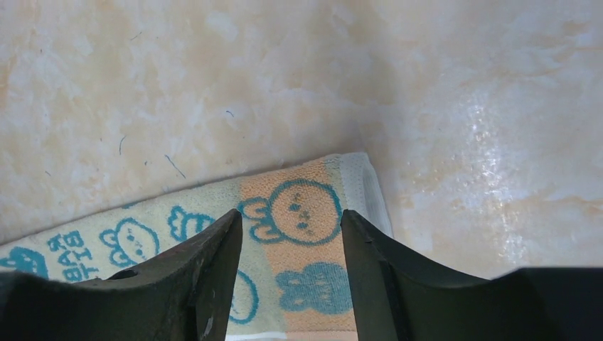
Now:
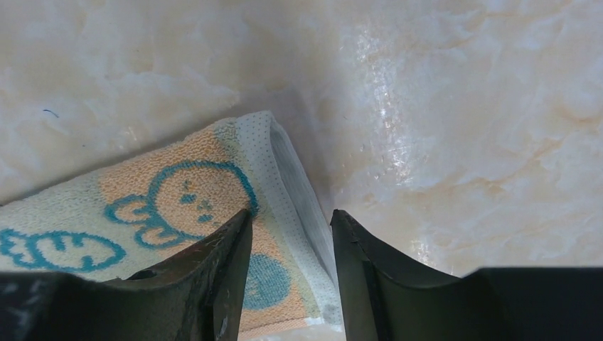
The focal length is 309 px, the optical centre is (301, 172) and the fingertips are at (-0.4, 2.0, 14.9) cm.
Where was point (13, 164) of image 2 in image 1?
[198, 146]
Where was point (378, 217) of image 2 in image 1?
[465, 222]
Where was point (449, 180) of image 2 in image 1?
[540, 195]
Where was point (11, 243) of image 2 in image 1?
[175, 216]
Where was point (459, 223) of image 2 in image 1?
[551, 241]
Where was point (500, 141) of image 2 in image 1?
[596, 161]
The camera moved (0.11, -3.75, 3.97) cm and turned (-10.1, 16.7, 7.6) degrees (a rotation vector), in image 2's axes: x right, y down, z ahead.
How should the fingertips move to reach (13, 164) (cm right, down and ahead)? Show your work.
In image 1: (198, 146)
Lens distortion: small
Without the rotation = (198, 146) rotated by (10.1, -16.7, -7.6) degrees = (71, 104)
Parallax in y = 104 - 164 = -60 px
Pixels from centre = 104 - 172 = -68 px
Depth = (focal length * move down - pixels from centre * move ahead) / parallax = (309 * (-3.75) - (-68) * 3.97) / (-60) = (-1158.75 - (-269.96)) / (-60) = -888.79 / (-60) = 14.8 cm
Right of the camera ≈ -14.0 cm
Down from the camera ≈ -0.4 cm
From the fingertips = (right, down, depth) - fingertips = (-14.0, -0.4, 14.8) - (-0.4, 2.0, 14.9) = (-13.6, -2.4, -0.1) cm
Between the fingers? no
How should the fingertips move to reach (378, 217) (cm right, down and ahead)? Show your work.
In image 1: (465, 222)
Lens distortion: small
Without the rotation = (465, 222) rotated by (10.1, -16.7, -7.6) degrees = (363, 151)
Parallax in y = 151 - 217 = -66 px
Pixels from centre = 151 - 172 = -21 px
Depth = (focal length * move down - pixels from centre * move ahead) / parallax = (309 * (-3.75) - (-21) * 3.97) / (-66) = (-1158.75 - (-83.37)) / (-66) = -1075.38 / (-66) = 16.3 cm
Right of the camera = (x - centre x) * depth / focal length = (378 - 301) * 16.3 / 309 = 4.1 cm
Down from the camera = (y - centre y) * depth / focal length = (217 - 172) * 16.3 / 309 = 2.4 cm
From the fingertips = (right, down, depth) - fingertips = (4.1, 2.4, 16.3) - (-0.4, 2.0, 14.9) = (4.5, 0.4, 1.4) cm
Between the fingers? maybe
